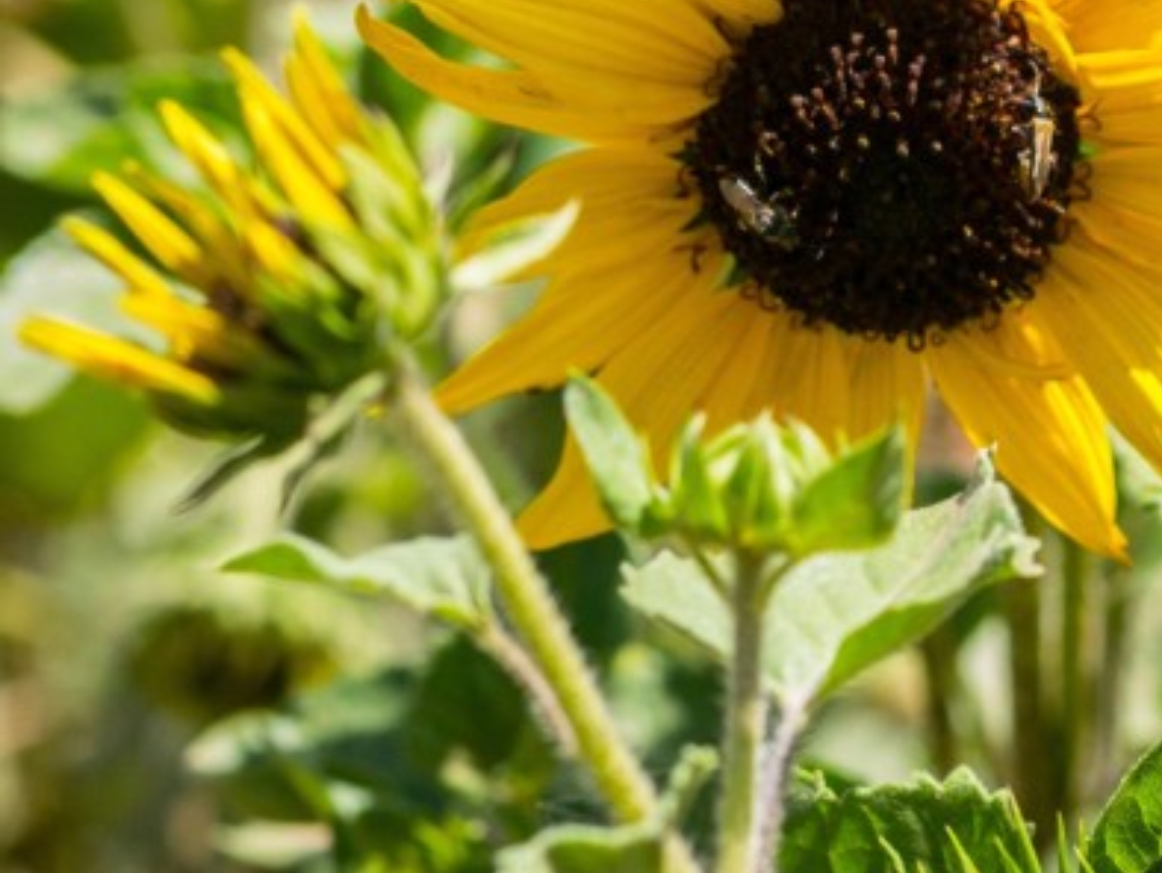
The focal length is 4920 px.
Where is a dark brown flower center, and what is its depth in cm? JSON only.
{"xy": [889, 154], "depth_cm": 43.5}
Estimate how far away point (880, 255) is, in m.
0.434
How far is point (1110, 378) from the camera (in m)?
0.434
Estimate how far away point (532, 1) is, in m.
0.428
